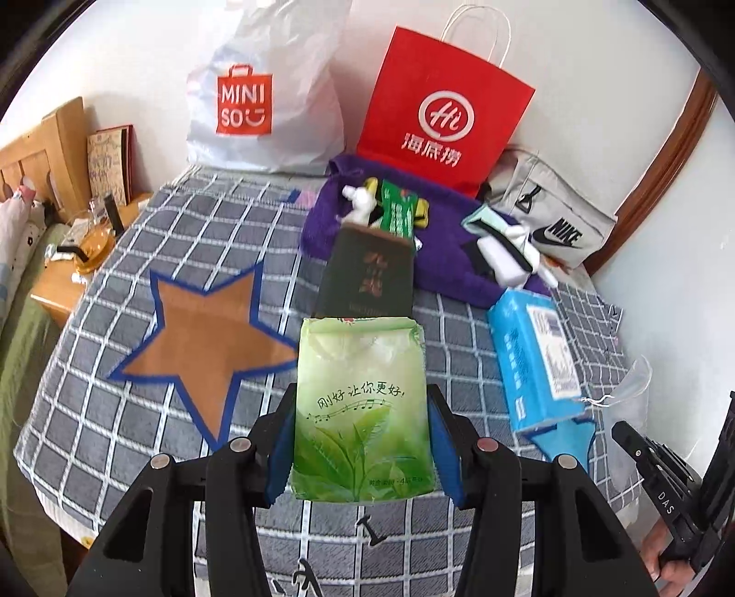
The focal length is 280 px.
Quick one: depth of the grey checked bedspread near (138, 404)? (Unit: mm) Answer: About 175 mm.
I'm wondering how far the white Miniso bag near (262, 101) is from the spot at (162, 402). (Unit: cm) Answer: About 34.6 cm.
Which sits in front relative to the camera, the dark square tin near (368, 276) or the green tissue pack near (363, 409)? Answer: The green tissue pack.
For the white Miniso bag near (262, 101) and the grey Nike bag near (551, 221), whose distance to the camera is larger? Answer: The grey Nike bag.
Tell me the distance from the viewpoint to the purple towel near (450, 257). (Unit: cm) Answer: About 37.4 cm.
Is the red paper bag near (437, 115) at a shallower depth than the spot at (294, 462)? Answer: No.
